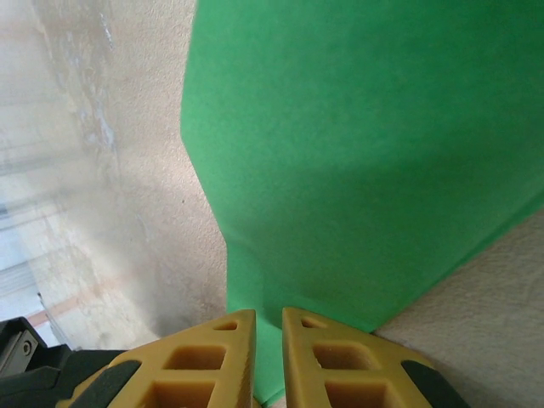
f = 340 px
Input: Calculate the gripper-frame translation, excluding approach, that aligns the gripper with the green paper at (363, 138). (Unit: m) No need to be exact. Return JSON. Use signs: + is right and down.
Output: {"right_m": 0.02, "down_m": -0.06}
